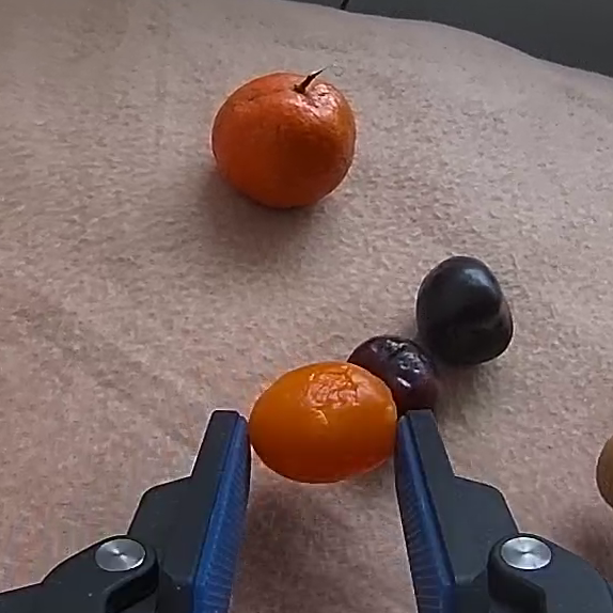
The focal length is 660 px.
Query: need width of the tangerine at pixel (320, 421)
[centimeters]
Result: 3 centimeters
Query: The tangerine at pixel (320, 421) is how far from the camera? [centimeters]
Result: 11 centimeters
